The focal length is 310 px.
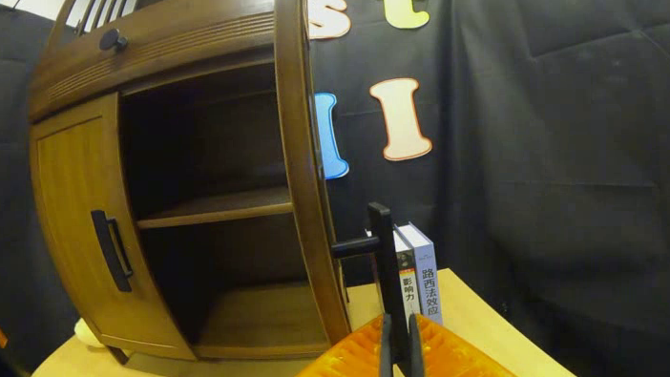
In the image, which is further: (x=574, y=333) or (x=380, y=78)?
(x=380, y=78)

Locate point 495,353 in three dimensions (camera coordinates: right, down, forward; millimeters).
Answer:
(259, 332, 407)

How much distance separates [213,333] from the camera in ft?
1.696

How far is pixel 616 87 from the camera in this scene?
0.401m

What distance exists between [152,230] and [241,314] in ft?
0.953

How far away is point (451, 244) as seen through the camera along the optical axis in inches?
42.95

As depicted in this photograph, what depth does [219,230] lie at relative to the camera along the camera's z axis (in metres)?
0.808

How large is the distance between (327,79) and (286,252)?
724 millimetres

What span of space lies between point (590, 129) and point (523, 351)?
0.541 metres

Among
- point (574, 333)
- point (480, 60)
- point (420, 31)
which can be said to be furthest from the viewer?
point (420, 31)

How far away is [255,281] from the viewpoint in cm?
82.9

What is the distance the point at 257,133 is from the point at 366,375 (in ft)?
2.314

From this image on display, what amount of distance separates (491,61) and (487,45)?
77 millimetres

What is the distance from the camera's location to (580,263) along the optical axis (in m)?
0.511

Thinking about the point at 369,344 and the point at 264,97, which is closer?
the point at 369,344

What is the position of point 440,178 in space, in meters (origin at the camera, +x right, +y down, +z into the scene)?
(0.395, -0.040, 1.106)

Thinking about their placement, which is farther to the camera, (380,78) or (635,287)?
(380,78)

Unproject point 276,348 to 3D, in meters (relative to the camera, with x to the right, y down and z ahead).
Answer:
(-0.113, 0.305, 0.454)

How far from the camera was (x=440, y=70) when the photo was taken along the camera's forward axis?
1.051m

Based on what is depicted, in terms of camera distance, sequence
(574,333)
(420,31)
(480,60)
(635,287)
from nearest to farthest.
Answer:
1. (635,287)
2. (574,333)
3. (480,60)
4. (420,31)

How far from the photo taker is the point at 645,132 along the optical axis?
348 mm

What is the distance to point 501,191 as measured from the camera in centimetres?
78.4

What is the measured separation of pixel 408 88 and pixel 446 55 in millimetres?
224
